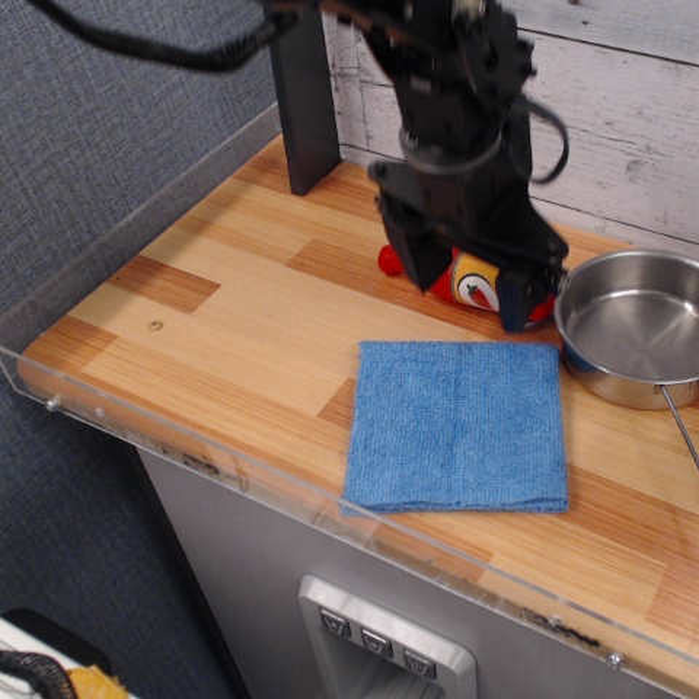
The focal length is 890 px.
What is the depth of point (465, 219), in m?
0.37
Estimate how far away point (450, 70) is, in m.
0.32
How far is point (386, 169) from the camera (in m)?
0.40
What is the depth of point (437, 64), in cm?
31.8
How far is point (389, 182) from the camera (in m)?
0.40
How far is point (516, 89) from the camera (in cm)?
33.6
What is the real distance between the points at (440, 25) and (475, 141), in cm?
6.8
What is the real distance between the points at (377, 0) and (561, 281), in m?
0.16
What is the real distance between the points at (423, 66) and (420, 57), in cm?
0.5
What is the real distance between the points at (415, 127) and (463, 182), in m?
0.03
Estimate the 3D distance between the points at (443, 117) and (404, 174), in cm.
7.8
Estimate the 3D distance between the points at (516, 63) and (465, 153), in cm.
3.8
